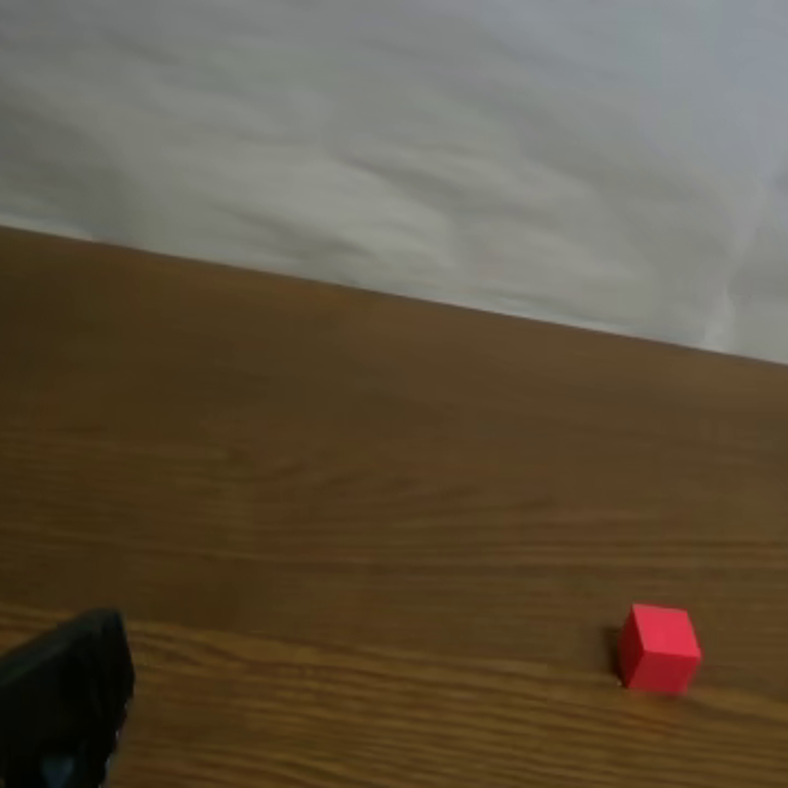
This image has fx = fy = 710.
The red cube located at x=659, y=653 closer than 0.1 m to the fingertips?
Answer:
No
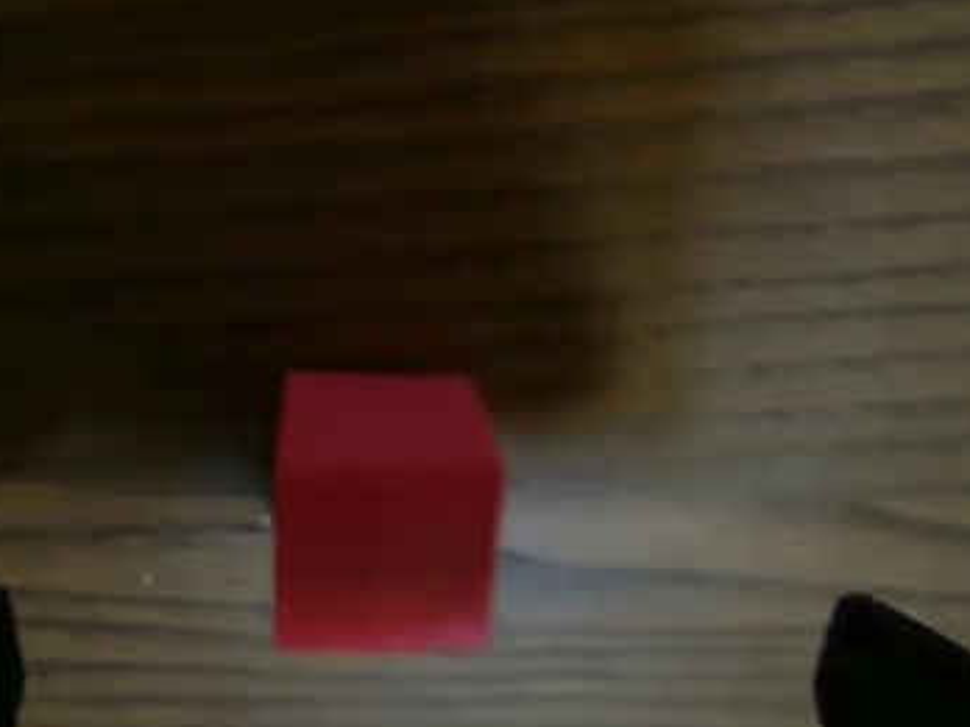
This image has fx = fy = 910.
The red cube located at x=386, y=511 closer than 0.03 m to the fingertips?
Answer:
Yes
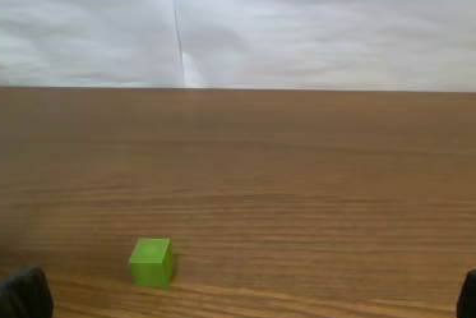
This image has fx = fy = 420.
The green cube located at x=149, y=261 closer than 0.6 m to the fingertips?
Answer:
Yes
